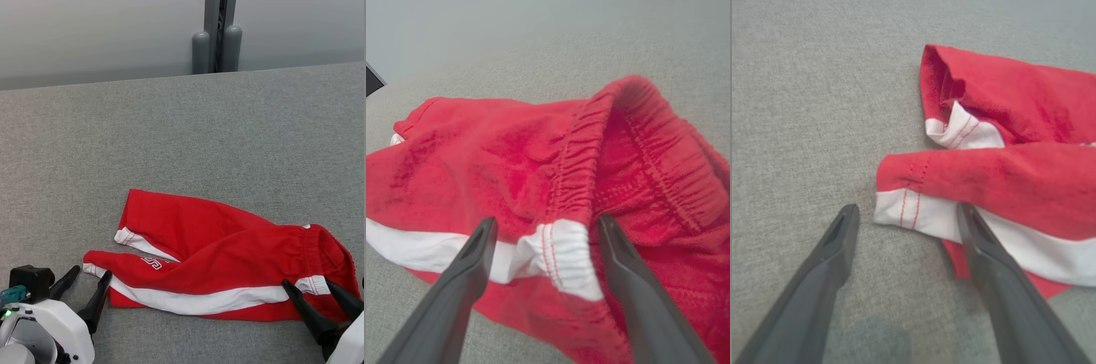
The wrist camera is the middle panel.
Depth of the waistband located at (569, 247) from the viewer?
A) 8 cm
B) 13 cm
A
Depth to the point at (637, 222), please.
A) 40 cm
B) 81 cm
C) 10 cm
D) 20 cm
C
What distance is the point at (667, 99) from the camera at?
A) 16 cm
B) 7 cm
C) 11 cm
A
